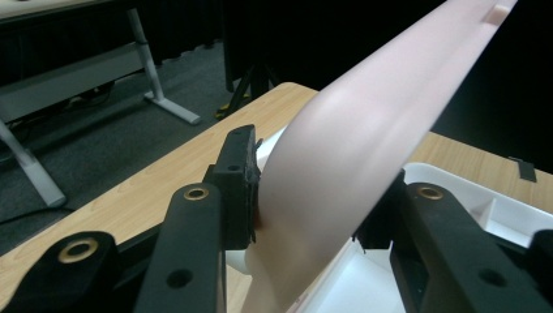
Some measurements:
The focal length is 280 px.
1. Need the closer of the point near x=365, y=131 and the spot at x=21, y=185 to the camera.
point near x=365, y=131
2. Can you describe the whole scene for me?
A black gripper is holding a smooth, pale pink object with a long, flat end above a light wooden table. A white tray with compartments sits on the table behind it. In the background there is a dark grey floor, the metal legs of another table and a black backdrop.
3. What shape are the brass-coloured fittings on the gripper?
Round, like rings
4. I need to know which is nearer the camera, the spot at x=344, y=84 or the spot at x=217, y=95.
spot at x=344, y=84
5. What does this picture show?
It shows a black robotic gripper grasping a pale pink, curved object over a wooden table with a white tray on it.
